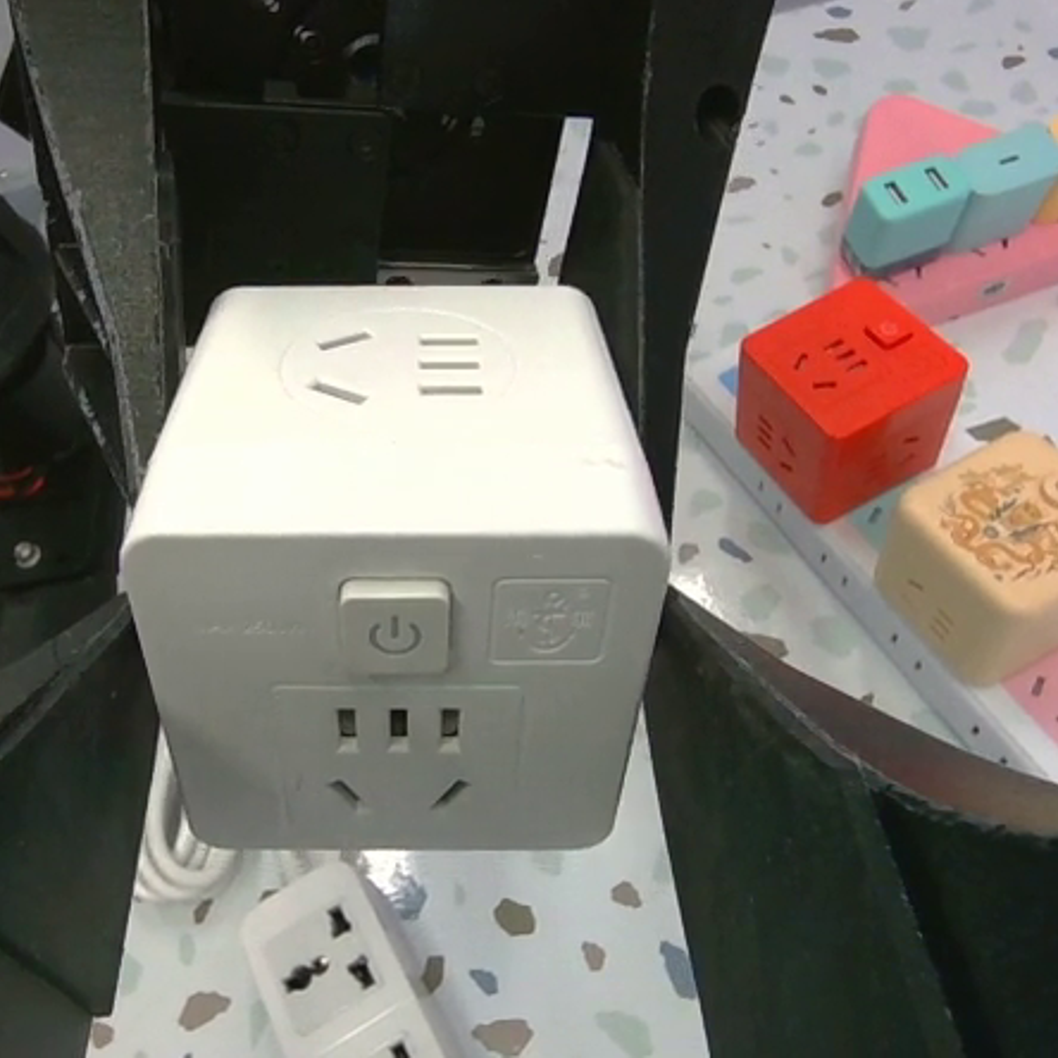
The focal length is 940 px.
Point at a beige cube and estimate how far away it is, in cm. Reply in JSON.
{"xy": [1011, 551], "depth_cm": 29.0}
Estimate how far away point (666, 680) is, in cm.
13.1
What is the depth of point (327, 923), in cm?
33.3
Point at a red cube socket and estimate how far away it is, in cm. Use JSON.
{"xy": [849, 380], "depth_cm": 33.8}
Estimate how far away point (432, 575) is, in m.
0.101
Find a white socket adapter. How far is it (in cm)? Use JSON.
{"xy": [399, 563], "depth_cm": 10.0}
